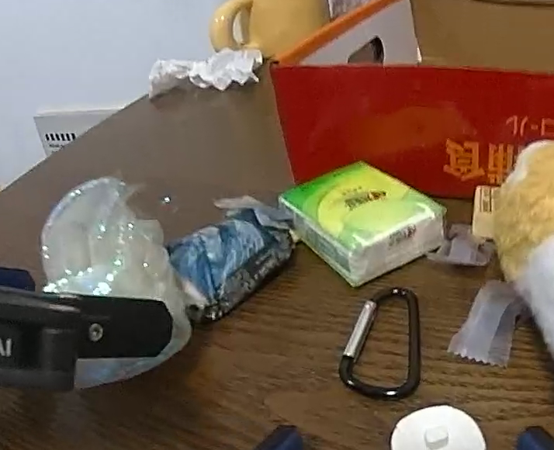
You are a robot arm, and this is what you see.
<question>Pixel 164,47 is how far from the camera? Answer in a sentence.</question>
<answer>It's roughly 967 mm from the lens.</answer>
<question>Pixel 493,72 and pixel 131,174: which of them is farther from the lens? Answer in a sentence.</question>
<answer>Pixel 131,174 sits farther back.</answer>
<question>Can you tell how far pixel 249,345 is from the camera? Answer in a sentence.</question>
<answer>It's roughly 222 mm from the lens.</answer>
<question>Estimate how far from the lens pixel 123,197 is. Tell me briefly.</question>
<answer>About 206 mm.</answer>
